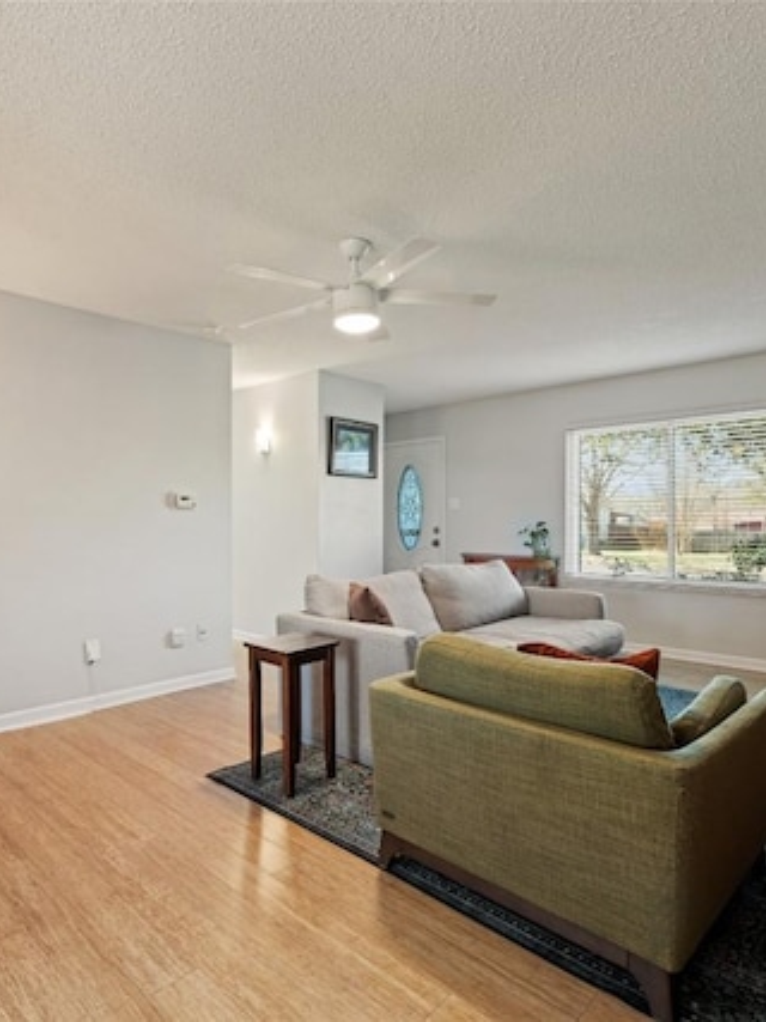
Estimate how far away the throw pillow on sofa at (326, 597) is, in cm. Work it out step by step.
Opposite edges: (303, 596), (348, 596)
Physical size: about 23.8 cm
Apparent size = 348 - 303 = 45 px
Focal length: about 660 px
Distance from the camera = focal length * physical size / apparent size = 660 * 23.8 / 45 = 349.1 cm
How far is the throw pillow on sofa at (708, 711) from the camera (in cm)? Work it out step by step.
Opposite edges: (671, 735), (743, 682)
Physical size: about 25.4 cm
Apparent size = sqrt((743 - 671)^2 + (735 - 682)^2) = 89 px
Distance from the camera = focal length * physical size / apparent size = 660 * 25.4 / 89 = 188.4 cm
